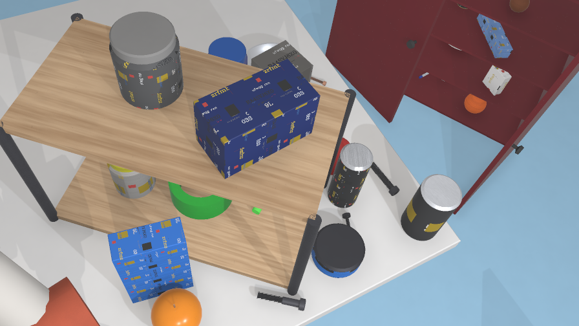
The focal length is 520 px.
Q1. Compared with the jar seen at (x=147, y=59), is the can seen at (x=349, y=174) farther from the camera? (yes/no)
A1. yes

Q2. Distance of the jar seen at (x=147, y=59) relative to the bolt seen at (x=385, y=180)? No need to be exact.
A2. 50 cm

Q3. Could you estimate how far point (x=428, y=244) is from the camera? No need to be exact.
A3. 90 cm

